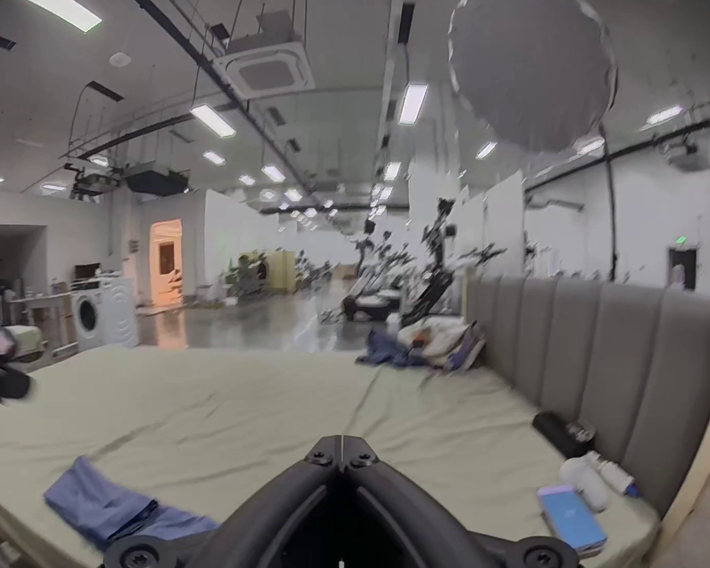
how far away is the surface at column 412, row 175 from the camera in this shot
About 641.8 centimeters.
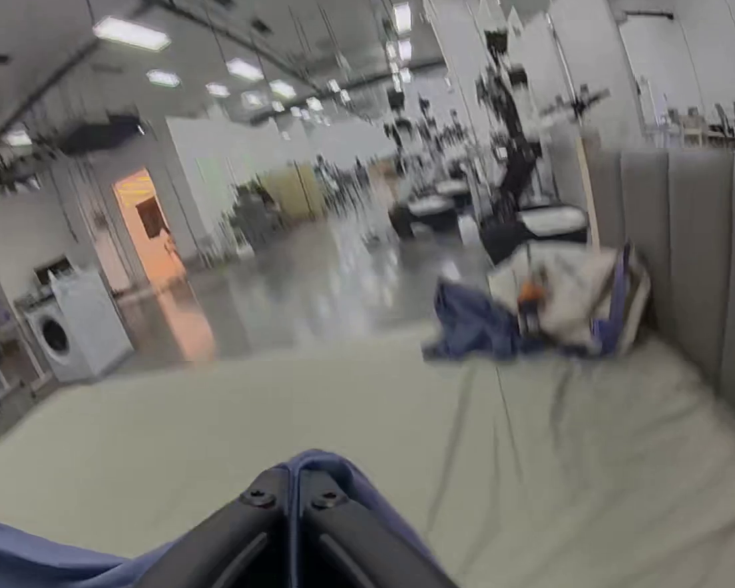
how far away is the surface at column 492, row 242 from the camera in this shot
About 241.5 centimeters.
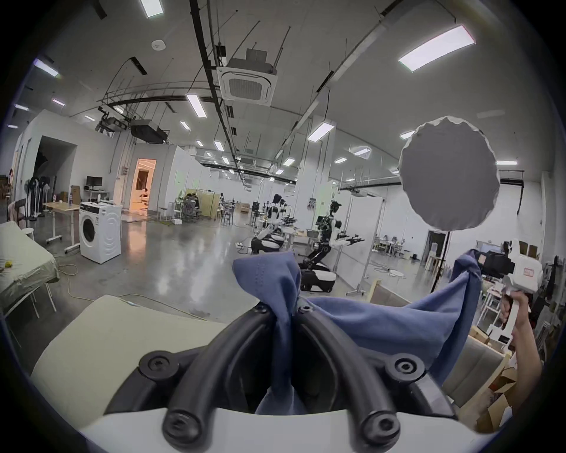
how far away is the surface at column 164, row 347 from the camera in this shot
About 54.6 centimeters.
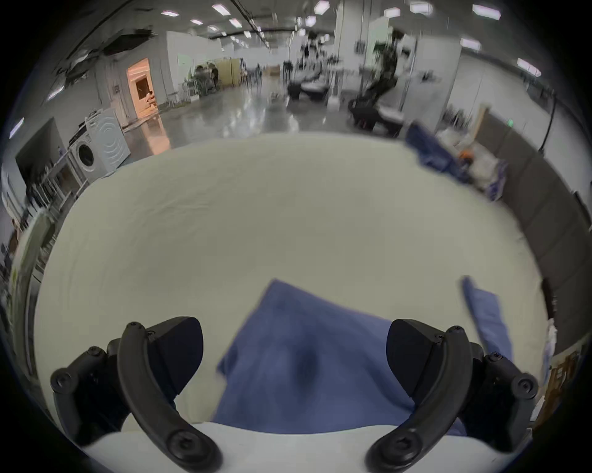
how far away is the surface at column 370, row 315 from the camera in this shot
About 19.5 centimeters.
